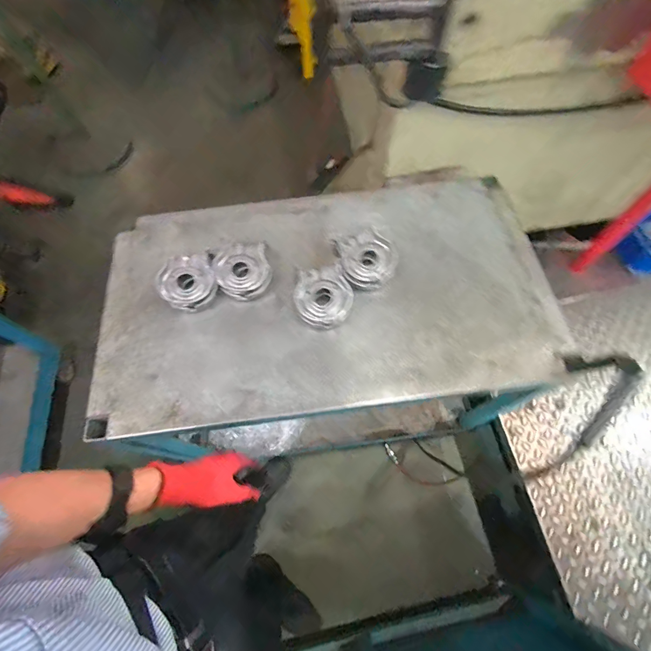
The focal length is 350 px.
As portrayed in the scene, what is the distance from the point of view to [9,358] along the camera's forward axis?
1250mm

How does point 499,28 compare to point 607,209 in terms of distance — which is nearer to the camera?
point 499,28

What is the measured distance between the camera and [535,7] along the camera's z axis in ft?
1.822

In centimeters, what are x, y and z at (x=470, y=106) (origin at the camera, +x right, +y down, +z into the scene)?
(31.1, -46.7, 73.9)

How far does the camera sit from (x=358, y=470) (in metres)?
1.250

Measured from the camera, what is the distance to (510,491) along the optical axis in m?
1.180

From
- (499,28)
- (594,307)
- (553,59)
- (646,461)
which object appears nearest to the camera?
(499,28)

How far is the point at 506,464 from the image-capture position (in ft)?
4.013

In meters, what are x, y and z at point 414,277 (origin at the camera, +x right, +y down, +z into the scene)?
(0.181, -0.098, 0.703)

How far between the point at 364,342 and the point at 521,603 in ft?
3.215

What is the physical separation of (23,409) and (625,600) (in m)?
1.914

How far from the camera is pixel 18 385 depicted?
1.263m

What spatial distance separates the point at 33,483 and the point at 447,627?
1084mm

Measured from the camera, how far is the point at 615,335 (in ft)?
3.736

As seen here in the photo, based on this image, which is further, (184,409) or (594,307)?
(594,307)

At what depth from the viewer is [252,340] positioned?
67.5 centimetres

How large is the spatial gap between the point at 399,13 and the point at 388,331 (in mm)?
505

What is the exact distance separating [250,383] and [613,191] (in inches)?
45.33

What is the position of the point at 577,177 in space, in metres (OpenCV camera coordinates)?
(0.715, -0.420, 0.981)

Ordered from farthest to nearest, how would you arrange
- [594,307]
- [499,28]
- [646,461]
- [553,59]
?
1. [594,307]
2. [646,461]
3. [553,59]
4. [499,28]

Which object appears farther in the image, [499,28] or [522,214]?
[522,214]

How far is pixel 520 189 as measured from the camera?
1.020 metres

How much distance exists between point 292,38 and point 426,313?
5.827 feet
